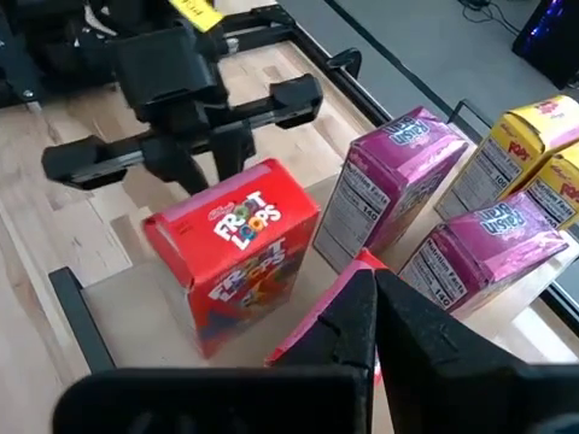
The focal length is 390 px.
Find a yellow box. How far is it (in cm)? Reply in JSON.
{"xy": [534, 130], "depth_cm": 26.3}
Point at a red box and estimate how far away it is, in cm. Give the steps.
Position in the image: (229, 239)
Opposite edges: (182, 285), (316, 219)
Apparent size = √((316 − 182)² + (285 − 219)²) = 149 px
Physical size ≈ 7.1 cm
Depth = focal length × physical size / apparent size = 390 × 7.1 / 149 = 18.6 cm
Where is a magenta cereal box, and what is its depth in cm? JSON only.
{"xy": [403, 156], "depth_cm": 22.6}
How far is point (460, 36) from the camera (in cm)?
268.2
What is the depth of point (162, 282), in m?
0.27
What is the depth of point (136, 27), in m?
0.24
